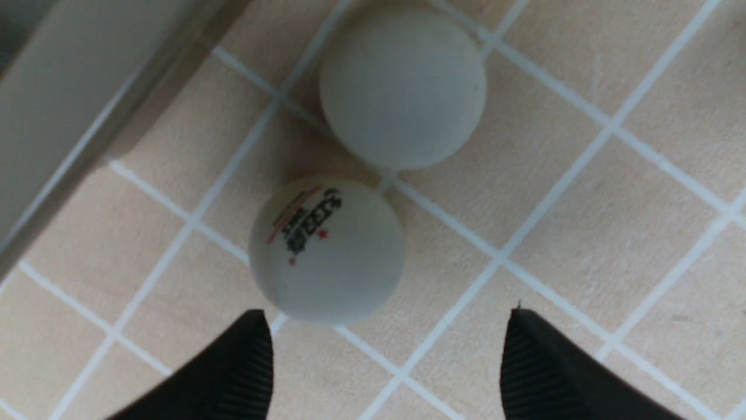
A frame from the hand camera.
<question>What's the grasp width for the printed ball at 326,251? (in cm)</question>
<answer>4.0</answer>
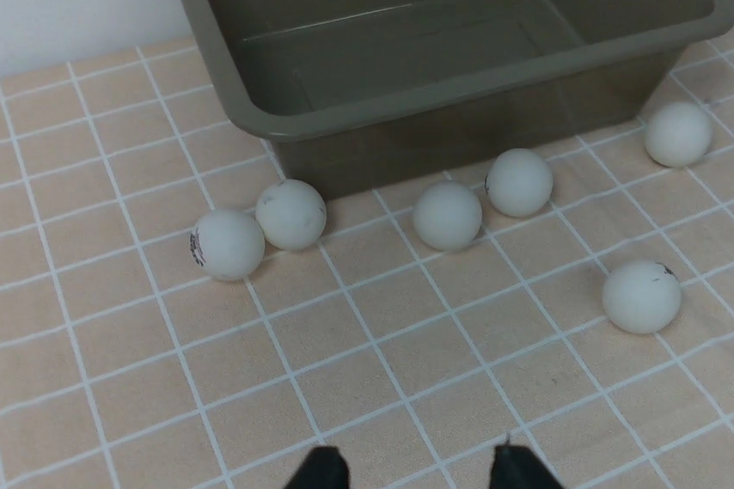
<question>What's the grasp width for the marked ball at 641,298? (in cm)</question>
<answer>3.9</answer>
